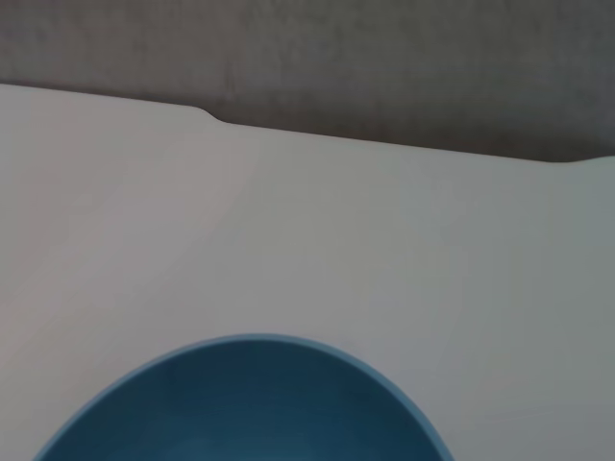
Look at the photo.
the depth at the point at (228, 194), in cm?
48.3 cm
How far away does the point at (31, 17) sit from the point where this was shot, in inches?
25.0 in
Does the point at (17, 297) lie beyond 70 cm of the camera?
no
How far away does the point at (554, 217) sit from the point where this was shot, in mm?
427 mm
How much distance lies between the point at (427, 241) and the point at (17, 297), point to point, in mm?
288 mm
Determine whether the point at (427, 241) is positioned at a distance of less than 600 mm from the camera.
yes
